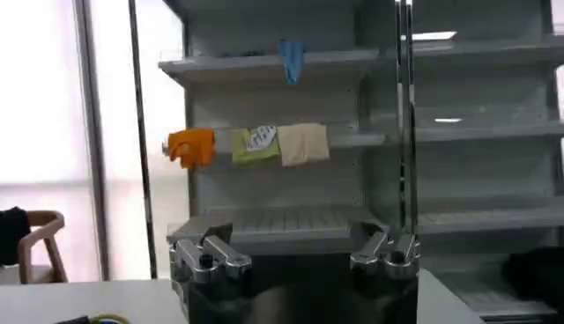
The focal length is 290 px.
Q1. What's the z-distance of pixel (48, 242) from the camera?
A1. Pixel (48, 242) sits about 4.8 feet away.

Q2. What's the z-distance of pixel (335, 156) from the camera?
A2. Pixel (335, 156) sits about 5.0 feet away.

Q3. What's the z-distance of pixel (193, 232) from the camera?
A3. Pixel (193, 232) sits about 3.9 feet away.

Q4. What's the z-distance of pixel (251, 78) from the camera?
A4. Pixel (251, 78) sits about 4.5 feet away.

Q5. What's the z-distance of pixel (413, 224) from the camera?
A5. Pixel (413, 224) sits about 3.4 feet away.

